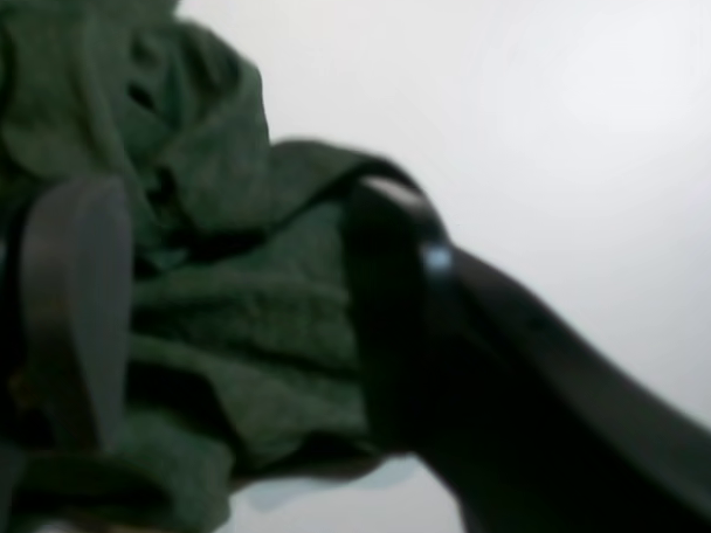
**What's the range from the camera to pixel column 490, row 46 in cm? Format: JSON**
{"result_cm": 26.4}

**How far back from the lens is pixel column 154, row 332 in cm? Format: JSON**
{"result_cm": 19.8}

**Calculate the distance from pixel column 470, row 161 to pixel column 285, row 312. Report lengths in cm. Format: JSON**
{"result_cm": 10.3}

